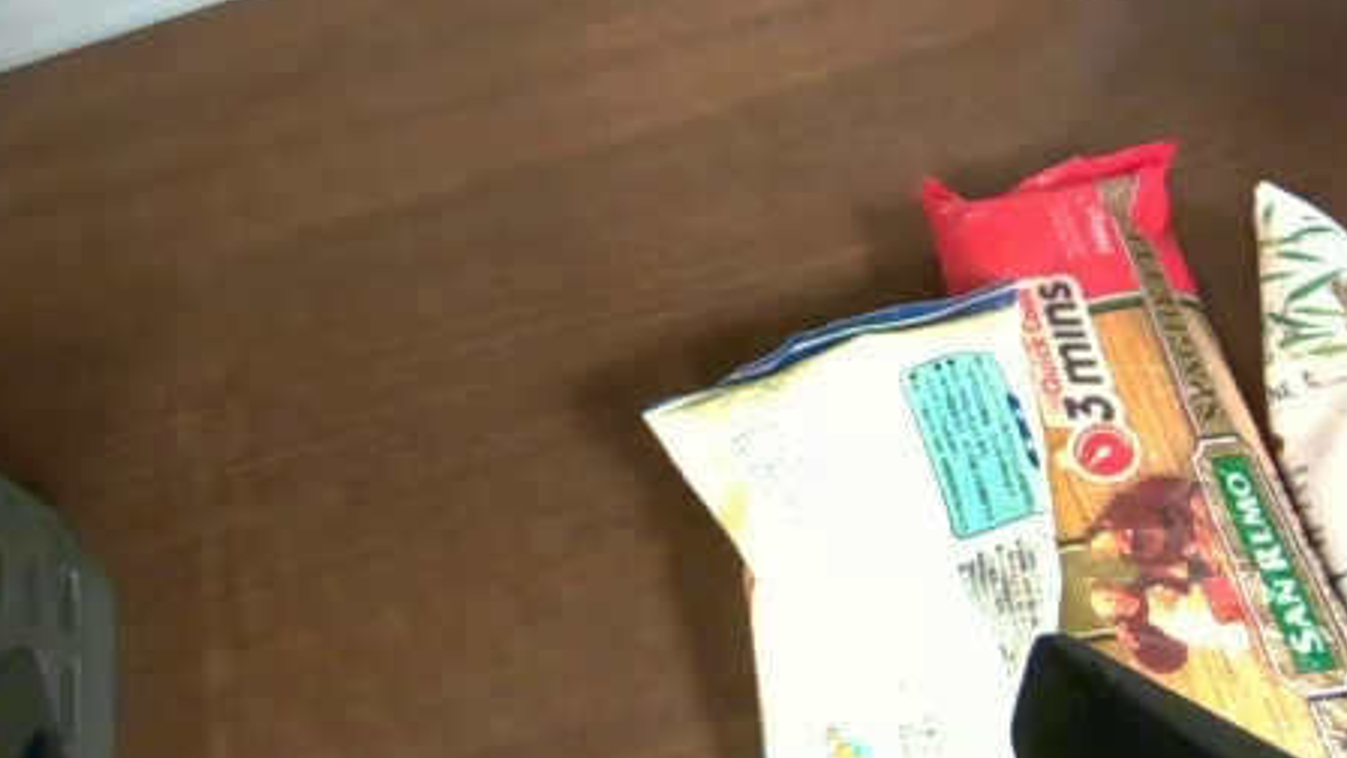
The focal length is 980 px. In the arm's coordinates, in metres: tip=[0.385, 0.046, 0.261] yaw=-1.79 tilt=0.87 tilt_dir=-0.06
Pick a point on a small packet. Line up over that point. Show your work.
Small packet: pixel (855, 452)
Where the gripper would land: (674, 749)
Gap right in the picture ≈ 0.066 m
Gap up in the picture ≈ 0.091 m
Picture right, in the arm's axes = (cos(yaw), sin(yaw)) = (cos(-1.79), sin(-1.79)) = (-0.217, -0.976)
Picture up, in the arm's axes = (-sin(yaw), cos(yaw)) = (0.976, -0.217)
Move = gap right × picture right + gap up × picture up = 0.066 × (-0.217, -0.976) + 0.091 × (0.976, -0.217) = (0.074, -0.084) m
New position = tip + move = (0.385, 0.046) + (0.074, -0.084) = (0.459, -0.038) m
Length of the move = √(0.074² + (-0.084)²) = 0.112 m
Lined up before the move (within 0.02 m)? 0.112 ≥ 0.02, so no
